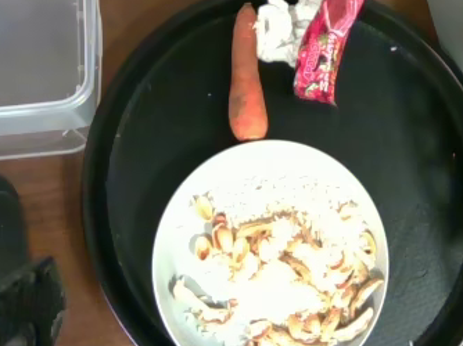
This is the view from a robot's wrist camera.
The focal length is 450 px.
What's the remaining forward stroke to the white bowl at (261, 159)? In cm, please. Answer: 24.4 cm
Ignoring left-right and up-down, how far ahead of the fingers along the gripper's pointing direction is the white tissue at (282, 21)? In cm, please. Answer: 32.5 cm
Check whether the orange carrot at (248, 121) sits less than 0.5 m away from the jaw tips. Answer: yes
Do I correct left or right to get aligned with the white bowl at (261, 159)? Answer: left
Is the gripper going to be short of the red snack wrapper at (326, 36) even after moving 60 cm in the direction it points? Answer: no
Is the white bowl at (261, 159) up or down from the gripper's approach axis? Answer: down
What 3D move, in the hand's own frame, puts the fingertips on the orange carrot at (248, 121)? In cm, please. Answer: 2.9 cm to the left / 8.7 cm down / 25.5 cm forward
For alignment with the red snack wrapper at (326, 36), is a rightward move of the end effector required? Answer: yes
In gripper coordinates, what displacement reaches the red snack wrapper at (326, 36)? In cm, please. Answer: 3.6 cm to the right / 3.5 cm down / 31.7 cm forward
